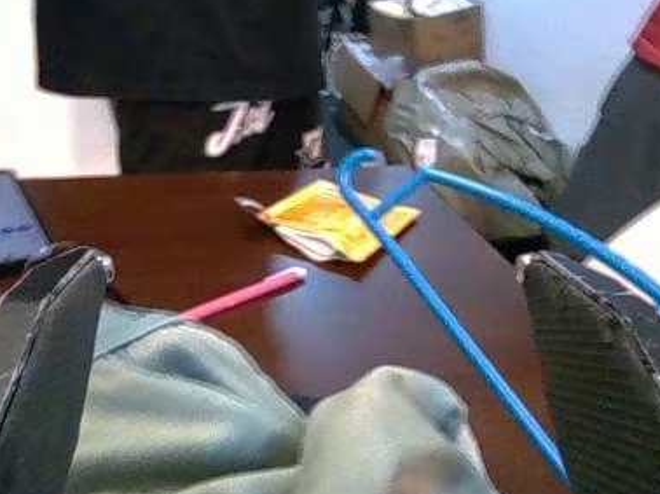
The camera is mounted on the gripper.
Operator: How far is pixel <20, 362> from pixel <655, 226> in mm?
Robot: 793
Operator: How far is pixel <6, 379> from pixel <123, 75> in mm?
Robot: 800
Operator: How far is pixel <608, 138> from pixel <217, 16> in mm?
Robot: 702
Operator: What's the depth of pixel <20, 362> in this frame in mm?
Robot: 77
